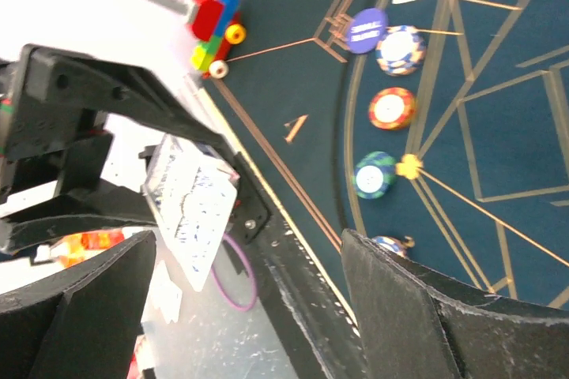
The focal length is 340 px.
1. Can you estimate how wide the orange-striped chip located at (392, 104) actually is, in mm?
44 millimetres.
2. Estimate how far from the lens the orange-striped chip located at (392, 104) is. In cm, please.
33.1 centimetres.
